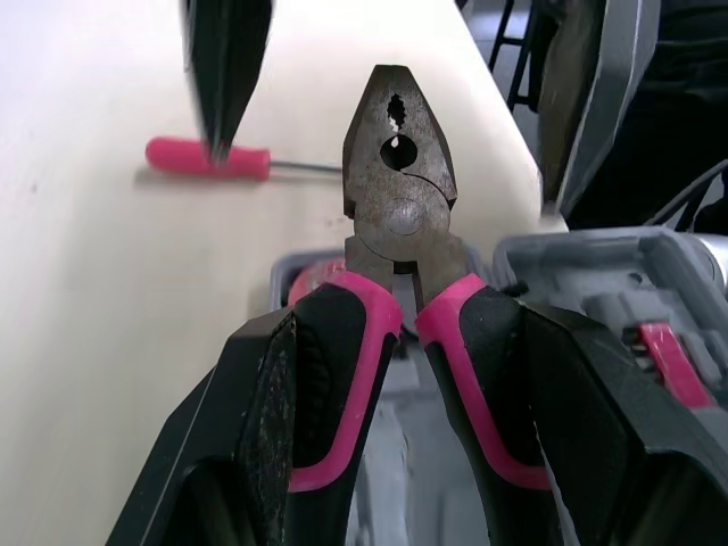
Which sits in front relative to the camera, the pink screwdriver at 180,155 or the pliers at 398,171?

pliers

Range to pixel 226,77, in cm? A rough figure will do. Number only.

10

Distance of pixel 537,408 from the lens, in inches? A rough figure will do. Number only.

3

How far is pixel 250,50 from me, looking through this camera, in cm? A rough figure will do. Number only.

11

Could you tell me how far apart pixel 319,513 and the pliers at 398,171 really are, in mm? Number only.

69

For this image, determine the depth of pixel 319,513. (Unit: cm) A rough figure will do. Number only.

7

